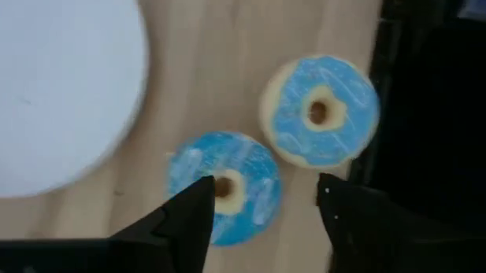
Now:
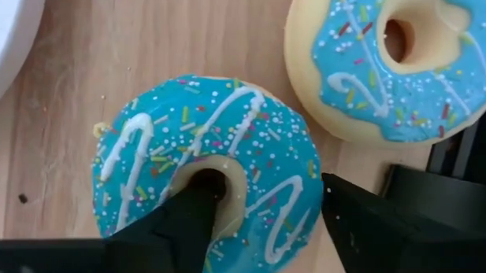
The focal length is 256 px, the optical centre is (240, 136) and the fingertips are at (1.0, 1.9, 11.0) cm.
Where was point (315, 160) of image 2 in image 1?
[276, 170]
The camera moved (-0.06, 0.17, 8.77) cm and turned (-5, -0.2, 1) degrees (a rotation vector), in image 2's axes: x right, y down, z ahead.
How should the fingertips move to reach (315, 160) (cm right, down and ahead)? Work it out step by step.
Match in image 1: (276, 170)
Lens distortion: small
With the camera's turn undone = (276, 170) rotated by (5, 0.2, -1) degrees = (277, 147)
Disparity in x = 277 - 315 = -38 px
Pixels from centre = 277 - 240 = 37 px
Depth = (focal length * move right - pixels from centre * move ahead) / disparity = (256 * (-0.06) - 37 * 8.77) / (-38) = (-15.36 - 324.49) / (-38) = -339.85 / (-38) = 8.9 cm
Right of the camera = (x - centre x) * depth / focal length = (315 - 240) * 8.9 / 256 = 2.6 cm
Down from the camera = (y - centre y) * depth / focal length = (160 - 136) * 8.9 / 256 = 0.8 cm
From the fingertips = (right, down, depth) - fingertips = (2.6, 0.8, 8.9) - (1.0, 1.9, 11.0) = (1.6, -1.1, -2.1) cm
Between the fingers? maybe
